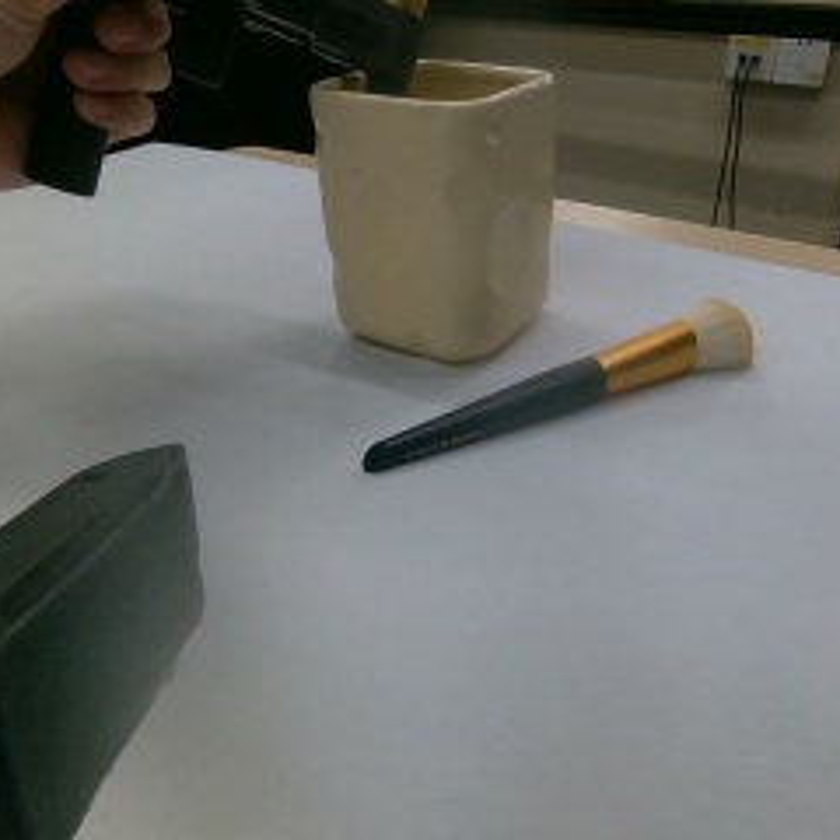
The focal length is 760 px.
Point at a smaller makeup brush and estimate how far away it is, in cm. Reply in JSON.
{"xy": [705, 341], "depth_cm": 31.5}
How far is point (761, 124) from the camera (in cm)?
140.6
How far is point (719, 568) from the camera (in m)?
0.23
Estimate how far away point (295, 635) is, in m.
0.21
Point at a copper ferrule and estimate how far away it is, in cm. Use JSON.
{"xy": [652, 358], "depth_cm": 30.7}
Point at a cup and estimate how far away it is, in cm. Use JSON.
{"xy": [432, 155], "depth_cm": 27.6}
